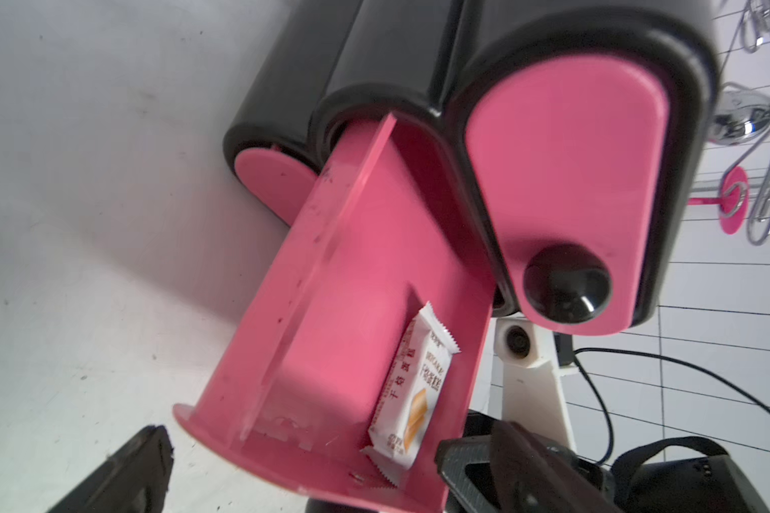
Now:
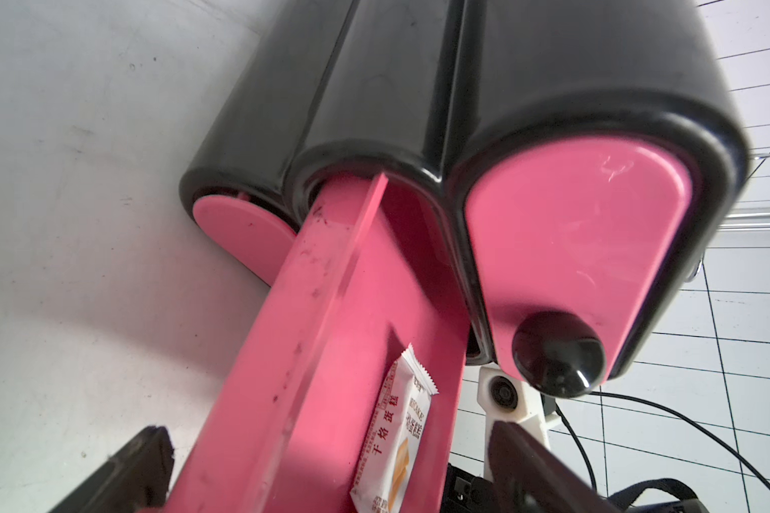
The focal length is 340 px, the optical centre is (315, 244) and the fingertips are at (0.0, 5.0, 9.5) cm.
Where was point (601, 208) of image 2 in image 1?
[590, 128]
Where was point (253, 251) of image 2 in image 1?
[284, 198]
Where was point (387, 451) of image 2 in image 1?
[403, 396]
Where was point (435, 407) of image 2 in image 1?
[456, 365]
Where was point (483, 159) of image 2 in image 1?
[477, 87]
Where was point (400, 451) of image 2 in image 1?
[417, 399]
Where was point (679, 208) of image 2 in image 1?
[660, 124]
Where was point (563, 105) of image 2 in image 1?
[551, 26]
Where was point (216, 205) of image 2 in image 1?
[253, 157]
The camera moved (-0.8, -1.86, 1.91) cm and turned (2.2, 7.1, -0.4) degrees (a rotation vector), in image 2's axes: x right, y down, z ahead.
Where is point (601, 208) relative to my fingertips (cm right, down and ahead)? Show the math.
Match in image 1: (590, 128)
Lens distortion: small
With the camera's turn undone = (590, 128) rotated by (-2.2, -7.1, 0.4) degrees = (524, 153)
Parallax in x = 524 - 601 = -77 px
Pixels from centre = 524 - 315 = 209 px
Depth = (focal length * move right - pixels from centre * move ahead) / parallax = (340 * (-0.8) - 209 * 1.91) / (-77) = (-272 - 399.19) / (-77) = -671.19 / (-77) = 8.7 cm
Right of the camera = (x - centre x) * depth / focal length = (601 - 315) * 8.7 / 340 = 7.3 cm
Down from the camera = (y - centre y) * depth / focal length = (208 - 244) * 8.7 / 340 = -0.9 cm
From the fingertips = (right, down, depth) - fingertips = (7.3, -0.9, 8.7) - (0.0, 5.0, 9.5) = (7.3, -5.9, -0.8) cm
Between the fingers? no
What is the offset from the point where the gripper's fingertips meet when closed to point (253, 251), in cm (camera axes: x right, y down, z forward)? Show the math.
Match in image 1: (284, 198)
Lens distortion: small, but non-square pixels can throw off triangulation
Estimated depth ≈ 16.1 cm
Right of the camera = (x - centre x) * depth / focal length = (253 - 315) * 16.1 / 340 = -2.9 cm
Down from the camera = (y - centre y) * depth / focal length = (251 - 244) * 16.1 / 340 = 0.3 cm
From the fingertips = (right, down, depth) - fingertips = (-2.9, 0.3, 16.1) - (0.0, 5.0, 9.5) = (-2.9, -4.7, 6.6) cm
Between the fingers? no
